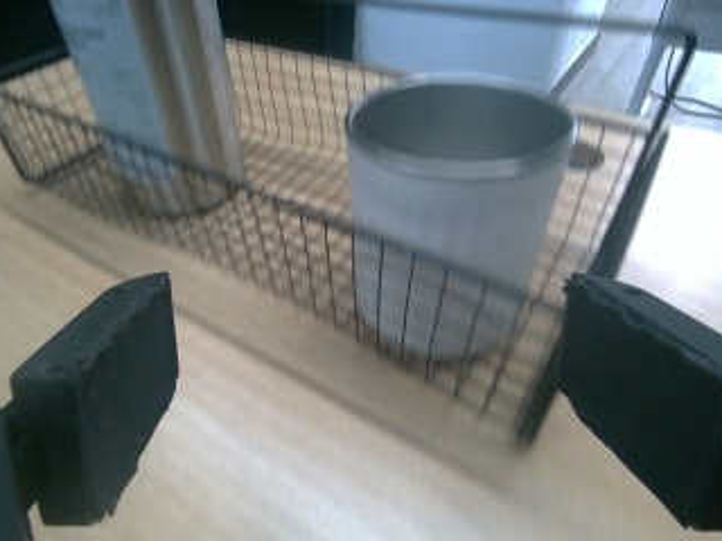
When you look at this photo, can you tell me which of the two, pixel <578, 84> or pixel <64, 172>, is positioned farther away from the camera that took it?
Pixel <578, 84>

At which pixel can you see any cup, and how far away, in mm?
<461, 179>, 173 mm

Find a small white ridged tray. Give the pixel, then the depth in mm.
No small white ridged tray visible

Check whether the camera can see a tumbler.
Yep

